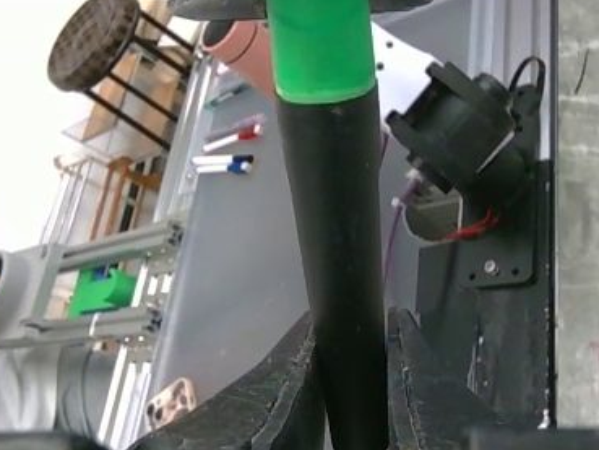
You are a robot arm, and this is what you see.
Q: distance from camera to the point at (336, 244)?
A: Approximately 0.10 meters
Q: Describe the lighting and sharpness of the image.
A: The upper left is bright and washed out, and the image is somewhat soft.
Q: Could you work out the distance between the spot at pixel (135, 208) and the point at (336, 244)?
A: Approximately 2.22 meters
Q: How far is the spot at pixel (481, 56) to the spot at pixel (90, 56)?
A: Approximately 1.36 meters
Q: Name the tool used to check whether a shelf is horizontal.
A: A spirit level
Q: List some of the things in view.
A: Markers, stool, phone, gripper, robot arm parts, metal rails
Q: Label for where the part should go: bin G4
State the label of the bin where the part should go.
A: Bin G4
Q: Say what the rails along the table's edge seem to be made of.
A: Metal, likely aluminum
